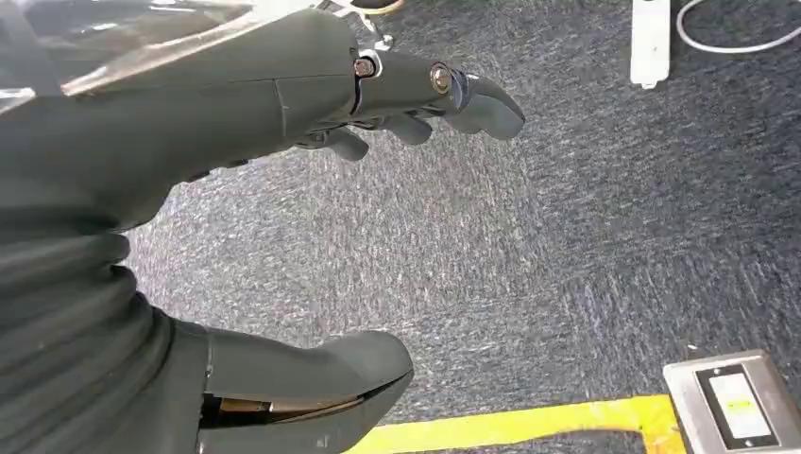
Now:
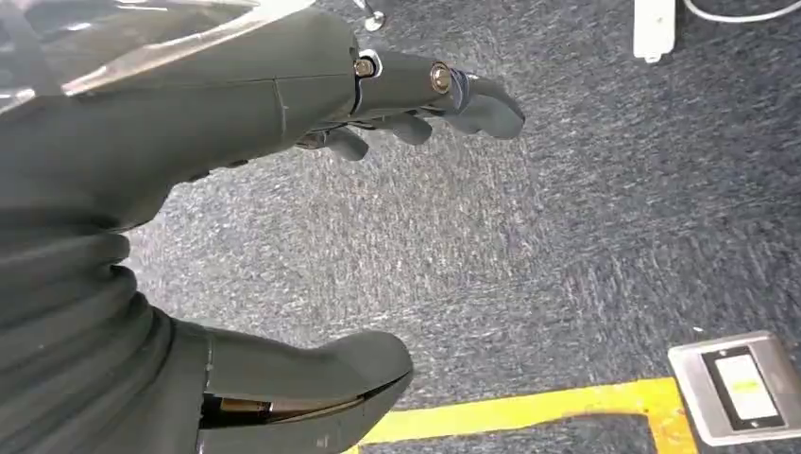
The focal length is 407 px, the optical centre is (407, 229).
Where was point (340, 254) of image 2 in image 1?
[342, 267]
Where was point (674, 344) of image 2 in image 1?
[669, 361]
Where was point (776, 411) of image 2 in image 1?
[770, 431]
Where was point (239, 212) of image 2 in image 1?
[245, 223]
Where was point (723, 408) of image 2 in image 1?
[717, 426]
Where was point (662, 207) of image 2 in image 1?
[658, 227]
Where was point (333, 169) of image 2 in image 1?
[339, 184]
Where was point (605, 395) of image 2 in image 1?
[601, 412]
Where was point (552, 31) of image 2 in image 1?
[553, 57]
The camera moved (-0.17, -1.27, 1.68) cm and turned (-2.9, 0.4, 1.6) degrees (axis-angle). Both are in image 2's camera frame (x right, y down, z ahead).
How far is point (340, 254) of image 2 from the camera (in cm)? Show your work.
Same point in image 1: (342, 267)
Lens distortion: small
Corrected for the turn = (342, 267) rotated by (2.9, -0.4, -1.6) degrees = (340, 248)
Parallax in y = 248 - 254 = -6 px, too small to triangulate
Estimated depth ≈ 80.8 cm
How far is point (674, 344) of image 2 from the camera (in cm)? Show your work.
Same point in image 1: (669, 361)
Lens distortion: small
Corrected for the turn = (669, 361) rotated by (2.9, -0.4, -1.6) degrees = (664, 331)
Parallax in y = 331 - 344 = -13 px
Pixels from centre = 331 - 229 = 102 px
Depth = (focal length * move down - pixels from centre * move ahead) / parallax = (407 * (-1.27) - 102 * 1.68) / (-13) = (-516.89 - 171.36) / (-13) = -688.25 / (-13) = 52.9 cm
